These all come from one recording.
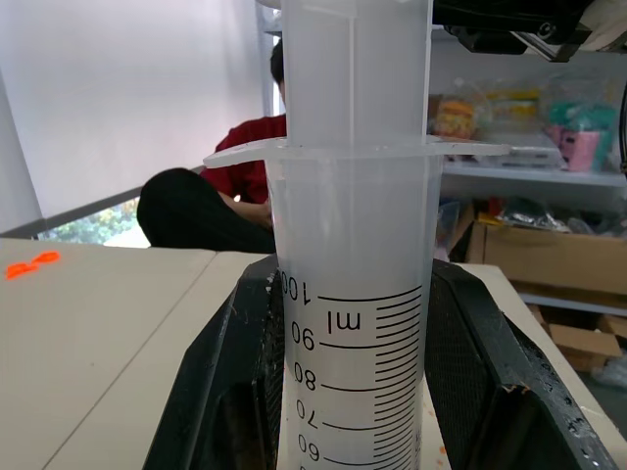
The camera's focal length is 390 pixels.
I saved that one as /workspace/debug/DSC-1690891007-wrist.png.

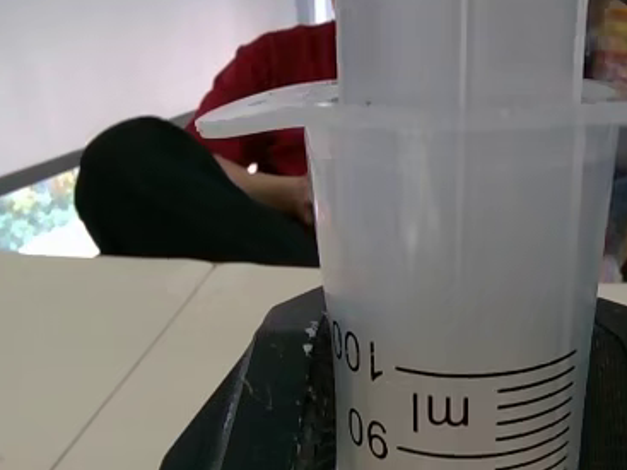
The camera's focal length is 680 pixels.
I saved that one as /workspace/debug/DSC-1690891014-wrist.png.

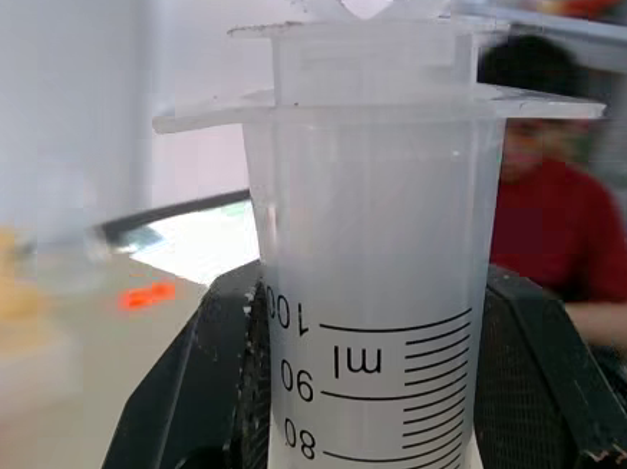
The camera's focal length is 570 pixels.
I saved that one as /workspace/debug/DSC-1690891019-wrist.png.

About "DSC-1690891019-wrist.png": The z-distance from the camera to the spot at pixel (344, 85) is 7.1 cm.
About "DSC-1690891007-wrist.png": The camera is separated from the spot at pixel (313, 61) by 7.0 cm.
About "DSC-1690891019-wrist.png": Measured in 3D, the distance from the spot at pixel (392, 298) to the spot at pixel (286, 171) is 2.2 cm.
